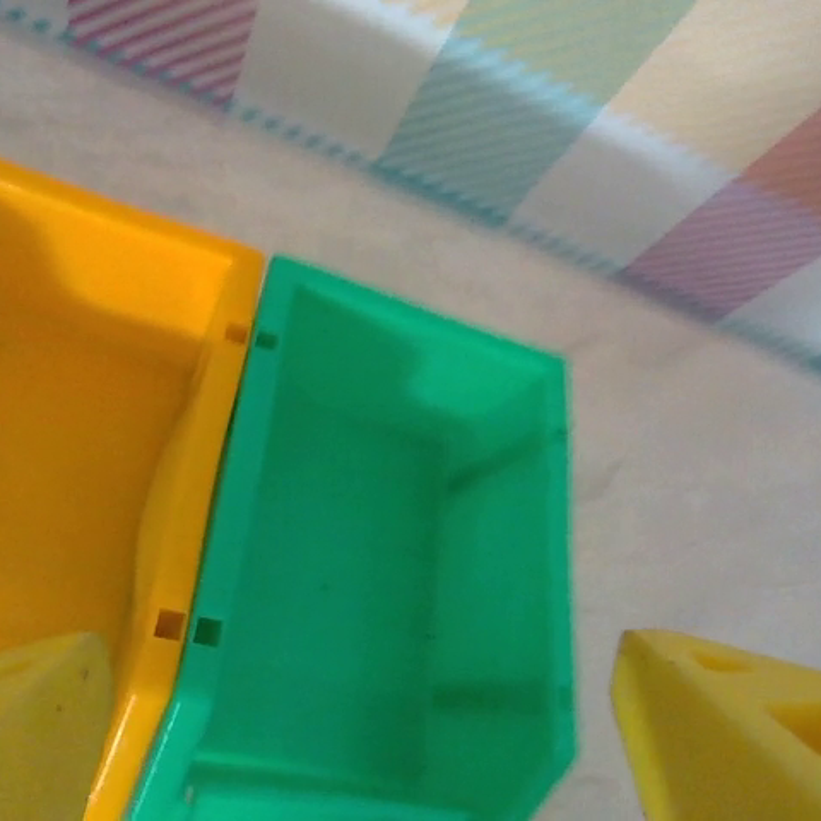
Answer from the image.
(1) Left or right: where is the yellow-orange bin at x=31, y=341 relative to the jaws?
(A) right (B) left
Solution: B
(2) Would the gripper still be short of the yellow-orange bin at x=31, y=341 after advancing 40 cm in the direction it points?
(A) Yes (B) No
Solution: B
